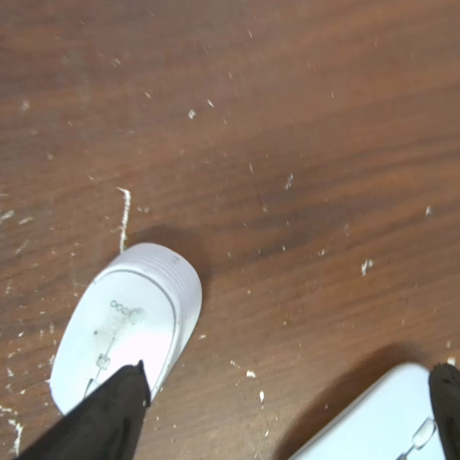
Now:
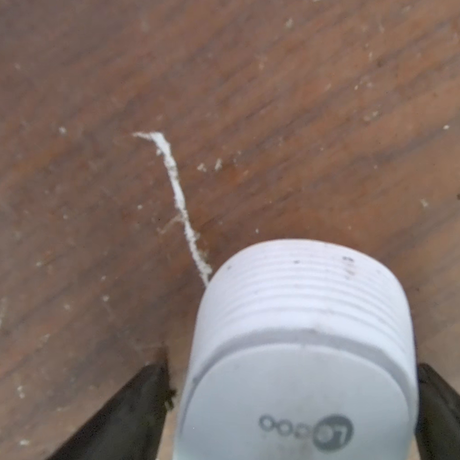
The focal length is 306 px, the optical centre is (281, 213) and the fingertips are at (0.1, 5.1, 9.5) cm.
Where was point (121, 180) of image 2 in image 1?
[104, 204]
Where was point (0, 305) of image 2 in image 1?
[24, 242]
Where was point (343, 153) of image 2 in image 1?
[199, 221]
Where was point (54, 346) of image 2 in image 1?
[37, 271]
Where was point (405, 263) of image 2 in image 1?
[214, 280]
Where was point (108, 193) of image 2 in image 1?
[97, 207]
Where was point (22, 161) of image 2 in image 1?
[69, 184]
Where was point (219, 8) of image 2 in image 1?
[168, 154]
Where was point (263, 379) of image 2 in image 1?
[119, 284]
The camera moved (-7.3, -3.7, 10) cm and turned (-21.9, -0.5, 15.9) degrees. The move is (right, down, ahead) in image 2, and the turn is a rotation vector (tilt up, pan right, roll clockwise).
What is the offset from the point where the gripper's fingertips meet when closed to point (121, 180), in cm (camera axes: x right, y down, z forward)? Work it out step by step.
Same point in image 1: (104, 204)
Lens distortion: small
Corrected for the turn = (104, 204) rotated by (21.9, 0.5, -15.9) degrees = (86, 135)
Disparity in y = 135 - 180 = -45 px
Pixels from centre = 135 - 213 = -78 px
Depth = (focal length * move down - pixels from centre * move ahead) / disparity = (306 * (-3.7) - (-78) * 10) / (-45) = (-1132.2 - (-780)) / (-45) = -352.2 / (-45) = 7.8 cm
Right of the camera = (x - centre x) * depth / focal length = (121 - 281) * 7.8 / 306 = -4.1 cm
Down from the camera = (y - centre y) * depth / focal length = (180 - 213) * 7.8 / 306 = -0.8 cm
Offset = (right, down, depth) - fingertips = (-4.1, -0.8, 7.8) - (0.1, 5.1, 9.5) = (-4.2, -5.9, -1.7) cm
If I closed now, would that point be between the fingertips? no
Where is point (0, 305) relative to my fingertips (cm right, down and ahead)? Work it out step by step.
Same point in image 1: (24, 242)
Lens distortion: small
Corrected for the turn = (24, 242) rotated by (21.9, 0.5, -15.9) degrees = (32, 194)
Disparity in y = 194 - 305 = -111 px
Pixels from centre = 194 - 213 = -19 px
Depth = (focal length * move down - pixels from centre * move ahead) / disparity = (306 * (-3.7) - (-19) * 10) / (-111) = (-1132.2 - (-190)) / (-111) = -942.2 / (-111) = 8.5 cm
Right of the camera = (x - centre x) * depth / focal length = (0 - 281) * 8.5 / 306 = -7.8 cm
Down from the camera = (y - centre y) * depth / focal length = (305 - 213) * 8.5 / 306 = 2.6 cm
Offset = (right, down, depth) - fingertips = (-7.8, 2.6, 8.5) - (0.1, 5.1, 9.5) = (-7.9, -2.5, -1.0) cm
If I closed now, would that point be between the fingertips? no
